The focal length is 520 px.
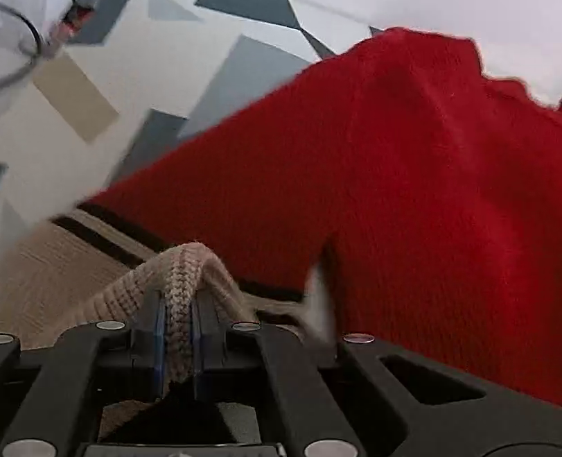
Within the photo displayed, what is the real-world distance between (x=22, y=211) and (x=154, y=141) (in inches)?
4.28

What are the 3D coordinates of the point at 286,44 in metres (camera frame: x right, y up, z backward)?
(0.009, 0.169, -0.459)

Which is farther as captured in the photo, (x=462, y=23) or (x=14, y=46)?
(x=462, y=23)

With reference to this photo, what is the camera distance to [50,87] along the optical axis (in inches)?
12.94

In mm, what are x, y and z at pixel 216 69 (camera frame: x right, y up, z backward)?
(-51, 129, -406)

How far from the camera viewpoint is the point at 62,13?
1.355ft

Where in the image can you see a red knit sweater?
(418, 165)

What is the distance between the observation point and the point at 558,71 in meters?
0.549

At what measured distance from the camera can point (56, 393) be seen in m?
0.071

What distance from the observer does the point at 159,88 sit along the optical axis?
37.2 centimetres

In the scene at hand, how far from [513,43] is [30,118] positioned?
0.516 m

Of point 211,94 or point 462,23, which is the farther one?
point 462,23

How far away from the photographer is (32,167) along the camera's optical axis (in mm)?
283

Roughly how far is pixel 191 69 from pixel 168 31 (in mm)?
54

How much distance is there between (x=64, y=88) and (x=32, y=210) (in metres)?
0.115

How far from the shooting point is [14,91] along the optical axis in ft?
1.021

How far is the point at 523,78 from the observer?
0.564 m

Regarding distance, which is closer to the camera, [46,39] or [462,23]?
[46,39]
